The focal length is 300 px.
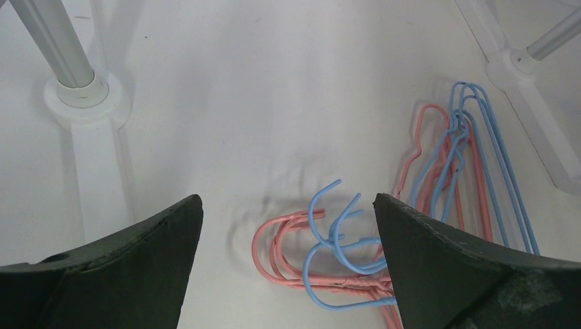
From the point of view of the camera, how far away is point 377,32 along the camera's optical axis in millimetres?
395

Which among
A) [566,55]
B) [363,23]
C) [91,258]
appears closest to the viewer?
[91,258]

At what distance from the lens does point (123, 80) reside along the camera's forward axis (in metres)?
0.284

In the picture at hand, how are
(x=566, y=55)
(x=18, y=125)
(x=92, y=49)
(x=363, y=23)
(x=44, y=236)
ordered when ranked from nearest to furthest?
1. (x=44, y=236)
2. (x=18, y=125)
3. (x=92, y=49)
4. (x=363, y=23)
5. (x=566, y=55)

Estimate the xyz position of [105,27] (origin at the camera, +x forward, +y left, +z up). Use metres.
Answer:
(0.304, 0.194, 0.145)

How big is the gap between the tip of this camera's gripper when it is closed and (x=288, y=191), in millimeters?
128

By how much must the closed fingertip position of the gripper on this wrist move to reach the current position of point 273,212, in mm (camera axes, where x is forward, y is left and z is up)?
(117, 16, -24)

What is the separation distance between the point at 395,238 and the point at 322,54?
0.947 feet

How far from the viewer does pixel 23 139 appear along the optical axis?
0.242 metres

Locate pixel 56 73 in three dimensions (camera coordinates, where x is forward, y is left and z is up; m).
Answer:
(0.211, 0.171, 0.067)

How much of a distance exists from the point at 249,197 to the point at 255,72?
144 millimetres

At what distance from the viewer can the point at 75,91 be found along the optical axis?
0.226 metres

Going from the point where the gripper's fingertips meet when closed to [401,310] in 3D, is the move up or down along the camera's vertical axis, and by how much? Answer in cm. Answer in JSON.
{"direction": "down", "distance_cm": 3.9}

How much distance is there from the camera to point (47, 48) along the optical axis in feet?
0.622

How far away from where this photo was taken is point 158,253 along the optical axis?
9.9 cm

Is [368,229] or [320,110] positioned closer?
[368,229]

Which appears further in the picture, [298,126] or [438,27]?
[438,27]

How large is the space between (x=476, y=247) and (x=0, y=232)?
0.973 ft

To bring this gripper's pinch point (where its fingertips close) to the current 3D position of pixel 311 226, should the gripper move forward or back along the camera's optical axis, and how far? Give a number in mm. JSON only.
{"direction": "forward", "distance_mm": 114}

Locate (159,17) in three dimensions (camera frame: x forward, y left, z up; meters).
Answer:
(0.325, 0.147, 0.165)

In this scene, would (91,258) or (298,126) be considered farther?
(298,126)

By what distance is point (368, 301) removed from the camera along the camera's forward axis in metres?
0.250

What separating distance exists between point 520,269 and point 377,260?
22.4 cm

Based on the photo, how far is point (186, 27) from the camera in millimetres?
327

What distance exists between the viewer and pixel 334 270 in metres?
0.258

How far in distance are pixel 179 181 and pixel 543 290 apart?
9.90 inches

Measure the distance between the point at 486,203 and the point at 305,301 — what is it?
0.753 feet
